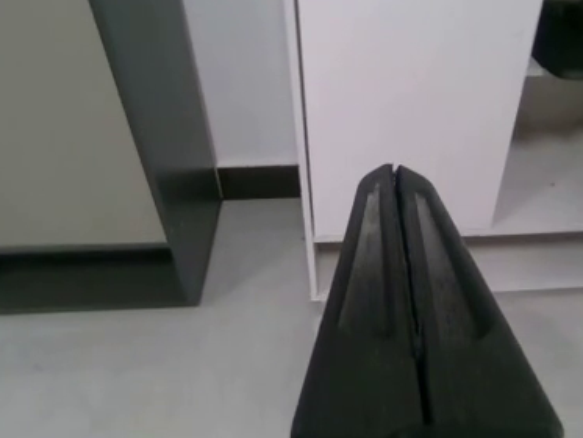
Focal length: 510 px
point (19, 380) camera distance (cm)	73
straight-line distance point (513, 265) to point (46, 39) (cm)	67
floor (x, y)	(136, 371)
